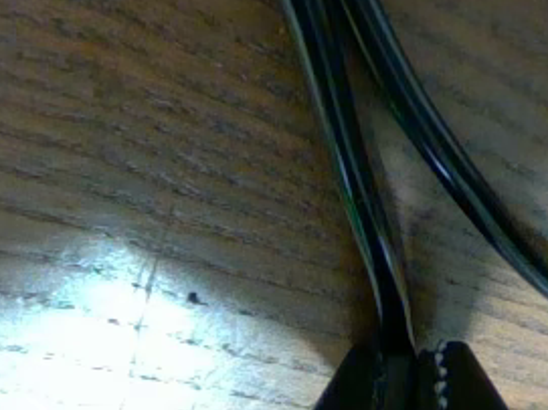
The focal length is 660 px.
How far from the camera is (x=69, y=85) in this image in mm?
68

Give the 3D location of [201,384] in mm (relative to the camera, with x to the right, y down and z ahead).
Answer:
(-9, 24, 96)

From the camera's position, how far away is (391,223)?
83mm

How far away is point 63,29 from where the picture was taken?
0.07m

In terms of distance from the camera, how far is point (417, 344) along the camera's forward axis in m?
0.10

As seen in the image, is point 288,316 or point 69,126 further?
point 288,316

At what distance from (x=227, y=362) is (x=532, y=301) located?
4.6cm

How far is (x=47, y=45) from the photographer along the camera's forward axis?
6.5cm

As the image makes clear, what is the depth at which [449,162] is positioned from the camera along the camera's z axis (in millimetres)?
76

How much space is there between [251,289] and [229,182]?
17mm

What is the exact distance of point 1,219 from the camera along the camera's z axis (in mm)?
76

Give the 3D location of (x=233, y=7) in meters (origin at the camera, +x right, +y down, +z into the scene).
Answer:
(-0.004, -0.019, 0.065)

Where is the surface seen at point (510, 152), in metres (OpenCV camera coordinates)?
(0.030, -0.007, 0.079)

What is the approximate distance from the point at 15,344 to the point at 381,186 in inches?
1.86

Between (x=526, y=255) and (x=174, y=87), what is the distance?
52 mm

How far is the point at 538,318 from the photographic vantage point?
99mm

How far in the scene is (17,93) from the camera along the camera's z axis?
0.223 feet

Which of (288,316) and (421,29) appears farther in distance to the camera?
(288,316)

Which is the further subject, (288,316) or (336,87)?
(288,316)

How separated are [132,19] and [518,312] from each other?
6.9 cm
